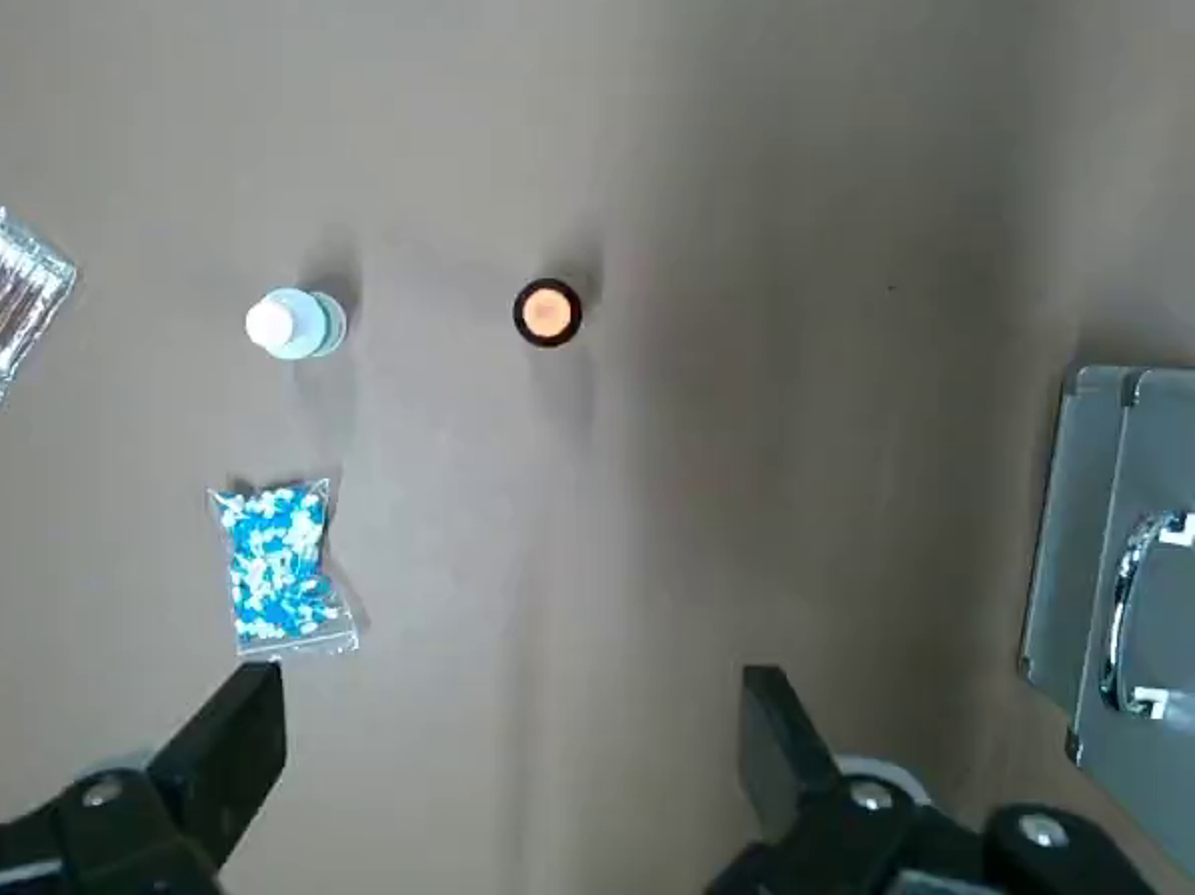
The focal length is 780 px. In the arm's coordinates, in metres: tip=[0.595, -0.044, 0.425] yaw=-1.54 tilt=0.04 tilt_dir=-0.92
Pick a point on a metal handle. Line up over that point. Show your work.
Metal handle: at (1139, 545)
Spot straight below the gripper: (538, 434)
Error right in the image: about 0.298 m
Error up in the image: about -0.033 m
Image right, in the arm's axes = (cos(yaw), sin(yaw)) = (cos(-1.54), sin(-1.54)) = (0.031, -1.000)
Image up, in the arm's axes = (-sin(yaw), cos(yaw)) = (1.000, 0.031)
Move = error right * image right + error up * image up = 0.298 * (0.031, -1.000) + (-0.033) * (1.000, 0.031) = (-0.024, -0.299) m
New position = tip + move = (0.595, -0.044) + (-0.024, -0.299) = (0.571, -0.343) m
Length of the move = sqrt((-0.024)^2 + (-0.299)^2) = 0.300 m
Already lined up (within 0.02 m)? 0.300 >= 0.02, so no
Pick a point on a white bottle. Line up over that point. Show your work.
White bottle: at (295, 323)
Spot straight below the gripper: (538, 434)
Error right in the image: about -0.149 m
Error up in the image: about 0.081 m
Image right, in the arm's axes = (cos(yaw), sin(yaw)) = (cos(-1.54), sin(-1.54)) = (0.031, -1.000)
Image up, in the arm's axes = (-sin(yaw), cos(yaw)) = (1.000, 0.031)
Move = error right * image right + error up * image up = -0.149 * (0.031, -1.000) + 0.081 * (1.000, 0.031) = (0.076, 0.152) m
New position = tip + move = (0.595, -0.044) + (0.076, 0.152) = (0.671, 0.108) m
Length of the move = sqrt(0.076^2 + 0.152^2) = 0.170 m
Already lined up (within 0.02 m)? 0.170 >= 0.02, so no
